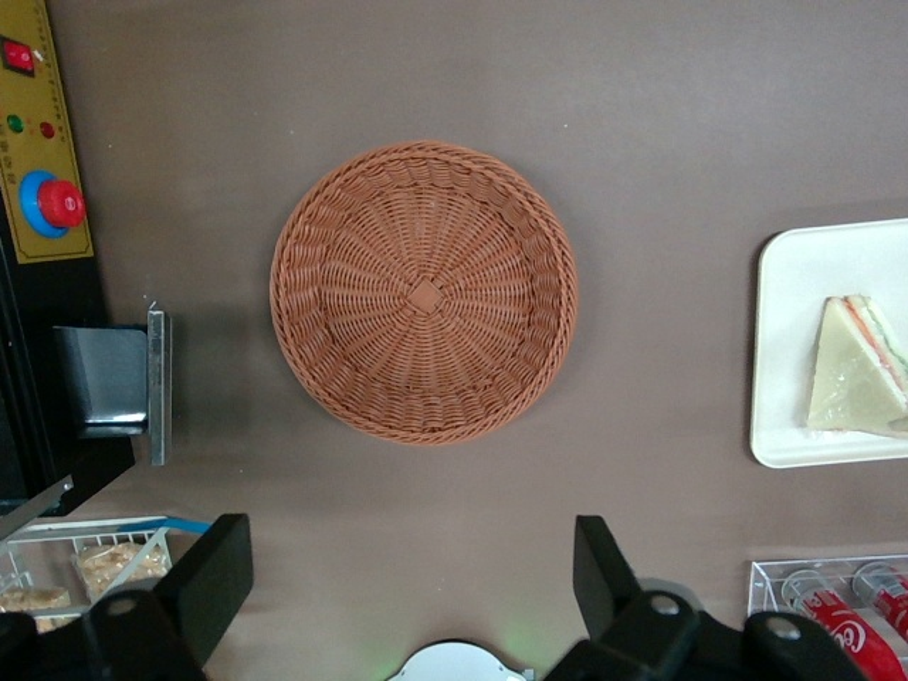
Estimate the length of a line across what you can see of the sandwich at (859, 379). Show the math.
True size ≈ 14.6 cm
Opposite edges: (856, 430), (866, 297)
Size in the image = √((866 - 856)² + (430 - 297)²) = 133 px
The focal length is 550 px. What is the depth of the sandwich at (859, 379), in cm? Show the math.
Distance from the camera = focal length × true size / size in the image = 550 × 14.6 / 133 = 60.4 cm
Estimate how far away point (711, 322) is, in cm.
58.2
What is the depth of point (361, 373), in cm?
58.4
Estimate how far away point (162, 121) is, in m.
0.54
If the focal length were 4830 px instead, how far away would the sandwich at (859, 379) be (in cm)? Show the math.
Distance from the camera = focal length × true size / size in the image = 4830 × 14.6 / 133 = 530.2 cm
